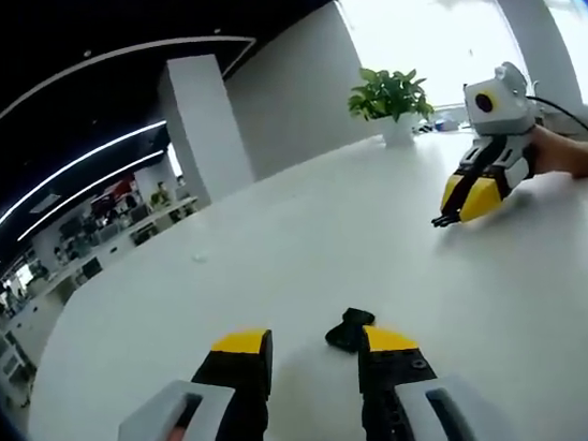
Depth comparison of the counter near (x=308, y=245) and the spot at pixel (x=432, y=357): the farther is the counter near (x=308, y=245).
The range offset of the spot at pixel (x=315, y=151) beyond the spot at pixel (x=233, y=284) is 2666 mm.
The direct distance between the spot at pixel (x=191, y=79) and the counter near (x=308, y=245) works out to 3165 mm.
The actual distance between the spot at pixel (x=233, y=284) and the spot at pixel (x=429, y=158) is close to 518 mm.
In this image, the depth of the spot at pixel (x=191, y=79) is roughly 2382 mm.
